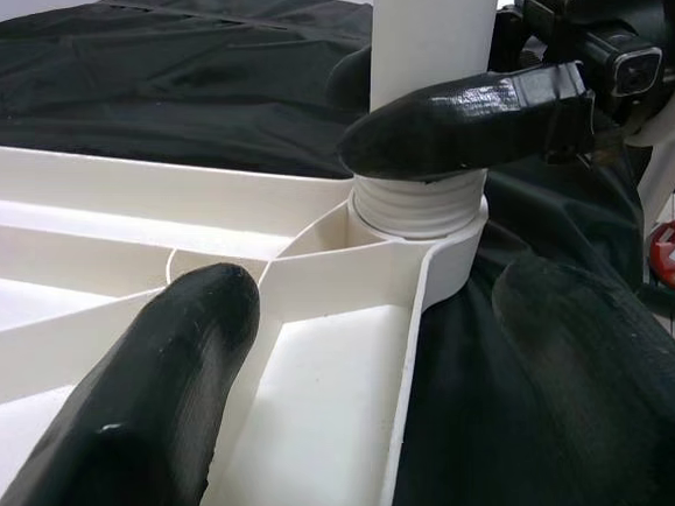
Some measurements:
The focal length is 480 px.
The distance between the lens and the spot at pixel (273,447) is 5.6 inches.
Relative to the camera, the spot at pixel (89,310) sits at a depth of 6.5 inches.
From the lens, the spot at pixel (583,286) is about 3.1 inches away.
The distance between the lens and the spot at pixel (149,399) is 2.3 inches.
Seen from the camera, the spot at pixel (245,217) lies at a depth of 8.8 inches.
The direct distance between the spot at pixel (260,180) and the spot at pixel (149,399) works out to 6.3 inches.
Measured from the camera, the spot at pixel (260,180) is 8.3 inches away.
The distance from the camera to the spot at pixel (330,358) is 6.5 inches.
